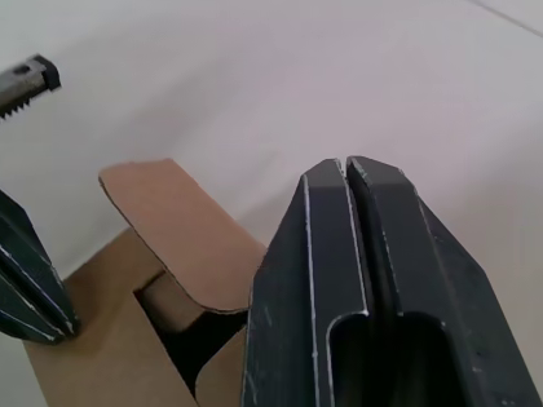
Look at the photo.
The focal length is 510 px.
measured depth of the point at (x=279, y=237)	7 cm
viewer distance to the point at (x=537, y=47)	25 cm
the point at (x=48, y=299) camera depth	14 cm
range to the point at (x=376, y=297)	6 cm
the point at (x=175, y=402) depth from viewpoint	11 cm
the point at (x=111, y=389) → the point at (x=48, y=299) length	3 cm
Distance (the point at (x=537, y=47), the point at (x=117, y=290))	23 cm
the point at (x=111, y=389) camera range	13 cm
